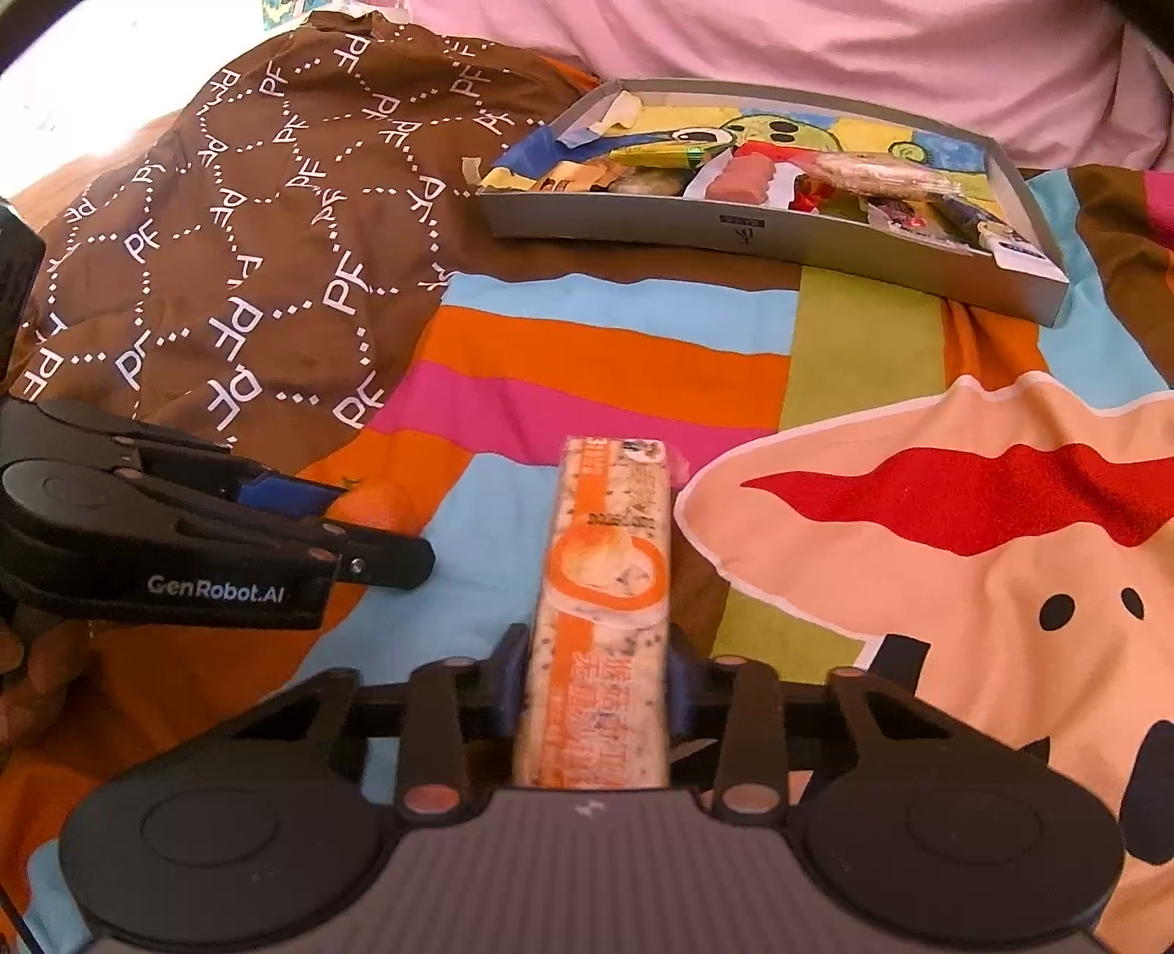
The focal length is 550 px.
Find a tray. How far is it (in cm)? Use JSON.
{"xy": [771, 232], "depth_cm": 24.0}
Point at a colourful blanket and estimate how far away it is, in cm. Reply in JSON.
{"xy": [624, 353], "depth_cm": 24.6}
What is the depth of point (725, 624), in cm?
16.0
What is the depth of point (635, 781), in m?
0.098
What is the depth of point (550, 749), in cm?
10.3
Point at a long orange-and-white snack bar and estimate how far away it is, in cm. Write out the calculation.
Pixel: (610, 544)
Opposite edges: (536, 613), (669, 614)
Span in pixels = √((669 − 536)² + (614 − 613)²) = 133 px
True span ≈ 3.1 cm
Distance from the camera = focal length × true span ÷ span in pixels = 550 × 3.1 ÷ 133 = 12.8 cm
